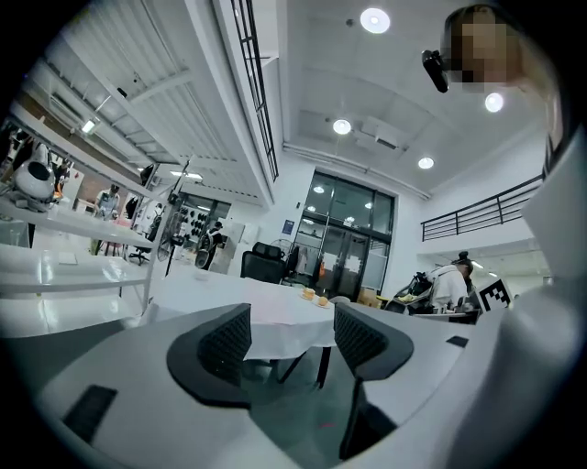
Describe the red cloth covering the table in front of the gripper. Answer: The table's covering is white, not red.
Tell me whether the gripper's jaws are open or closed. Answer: The gripper's jaws are open, with a wide gap between them.
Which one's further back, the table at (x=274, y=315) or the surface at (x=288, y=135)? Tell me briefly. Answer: The surface at (x=288, y=135), I'd say.
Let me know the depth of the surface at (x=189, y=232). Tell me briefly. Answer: About 14.6 ft.
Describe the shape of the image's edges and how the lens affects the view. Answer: The corners are black and rounded, and the wide fisheye lens makes straight lines look bent or tilted.
